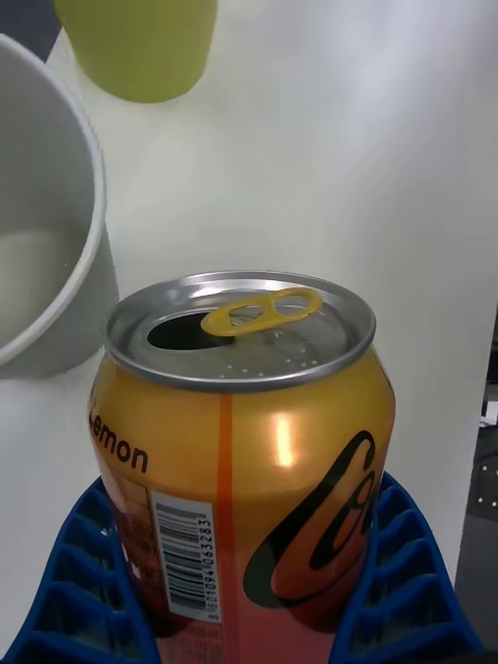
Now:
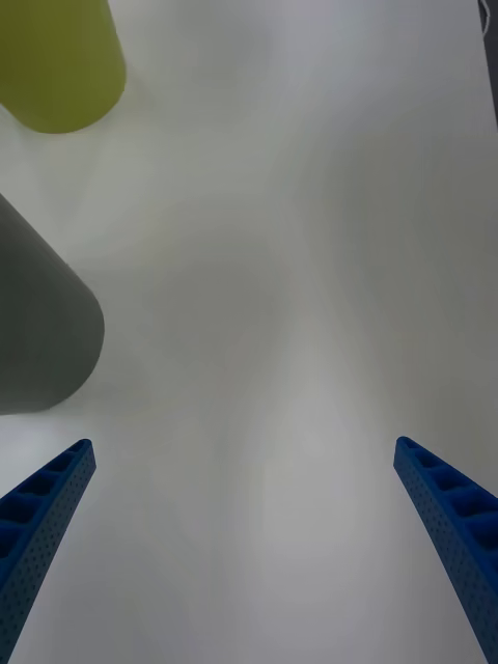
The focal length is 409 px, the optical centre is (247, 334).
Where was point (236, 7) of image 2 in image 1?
[324, 45]
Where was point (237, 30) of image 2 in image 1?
[319, 68]
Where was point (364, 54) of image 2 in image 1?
[421, 140]
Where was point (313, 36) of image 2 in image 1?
[384, 105]
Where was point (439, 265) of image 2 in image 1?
[426, 353]
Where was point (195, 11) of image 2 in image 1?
[286, 32]
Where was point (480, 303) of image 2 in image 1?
[448, 396]
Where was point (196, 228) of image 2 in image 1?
[230, 248]
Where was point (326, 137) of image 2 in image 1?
[368, 204]
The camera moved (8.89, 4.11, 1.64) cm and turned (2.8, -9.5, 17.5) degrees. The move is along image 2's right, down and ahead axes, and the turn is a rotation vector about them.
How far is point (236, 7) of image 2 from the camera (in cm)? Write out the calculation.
Match in image 1: (324, 45)
Lens distortion: small
Corrected for the turn = (324, 45) rotated by (-2.8, 9.5, -17.5) degrees = (303, 47)
Parallax in x = 303 - 236 = 67 px
Pixels from centre = 303 - 247 = 56 px
Depth = (focal length · move right - pixels from centre · move ahead) / parallax = (409 · 8.89 - 56 · 1.64) / 67 = (3636.01 - 91.84) / 67 = 3544.17 / 67 = 52.9 cm
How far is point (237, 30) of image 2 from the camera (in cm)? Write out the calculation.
Match in image 1: (319, 68)
Lens distortion: small
Corrected for the turn = (319, 68) rotated by (-2.8, 9.5, -17.5) degrees = (305, 70)
Parallax in x = 305 - 237 = 68 px
Pixels from centre = 305 - 247 = 58 px
Depth = (focal length · move right - pixels from centre · move ahead) / parallax = (409 · 8.89 - 58 · 1.64) / 68 = (3636.01 - 95.12) / 68 = 3540.89 / 68 = 52.1 cm
